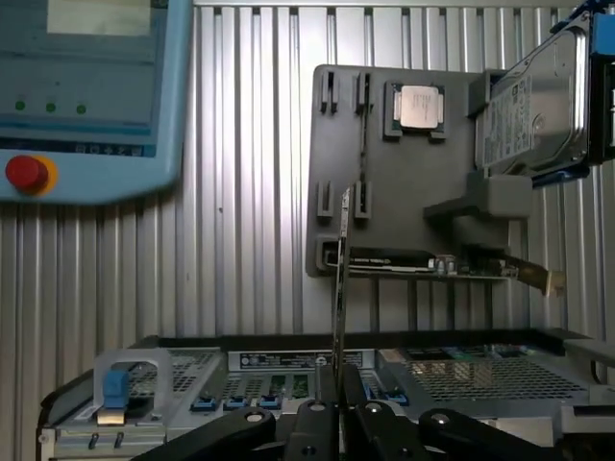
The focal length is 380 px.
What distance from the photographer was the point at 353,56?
0.395m

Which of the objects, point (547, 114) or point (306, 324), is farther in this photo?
point (306, 324)

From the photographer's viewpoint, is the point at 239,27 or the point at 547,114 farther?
the point at 239,27

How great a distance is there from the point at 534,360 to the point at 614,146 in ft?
0.616

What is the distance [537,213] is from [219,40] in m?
0.383

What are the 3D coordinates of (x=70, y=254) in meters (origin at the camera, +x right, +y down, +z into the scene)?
(-0.239, 0.019, 0.380)

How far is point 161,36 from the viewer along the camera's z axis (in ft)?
1.179

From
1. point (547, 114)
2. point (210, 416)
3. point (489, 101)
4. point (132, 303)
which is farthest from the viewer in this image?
point (132, 303)

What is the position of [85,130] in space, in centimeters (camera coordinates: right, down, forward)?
(-20.9, -9.9, 35.3)

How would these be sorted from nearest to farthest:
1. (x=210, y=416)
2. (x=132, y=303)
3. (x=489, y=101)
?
(x=210, y=416) → (x=489, y=101) → (x=132, y=303)

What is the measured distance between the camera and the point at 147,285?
1.250ft

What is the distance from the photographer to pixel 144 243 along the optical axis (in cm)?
38.3

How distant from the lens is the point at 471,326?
39.1cm

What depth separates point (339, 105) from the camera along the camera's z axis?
386 millimetres

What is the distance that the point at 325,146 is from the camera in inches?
15.12

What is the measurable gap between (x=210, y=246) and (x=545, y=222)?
1.156 feet

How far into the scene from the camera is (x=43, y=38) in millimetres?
359

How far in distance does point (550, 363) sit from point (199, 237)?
0.341m

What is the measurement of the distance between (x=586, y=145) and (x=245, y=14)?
33.8cm

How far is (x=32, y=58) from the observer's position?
1.172ft

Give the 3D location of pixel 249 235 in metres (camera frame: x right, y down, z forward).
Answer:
(-0.058, 0.001, 0.387)

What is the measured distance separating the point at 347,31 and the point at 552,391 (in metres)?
0.374

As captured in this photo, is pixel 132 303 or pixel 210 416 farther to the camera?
pixel 132 303
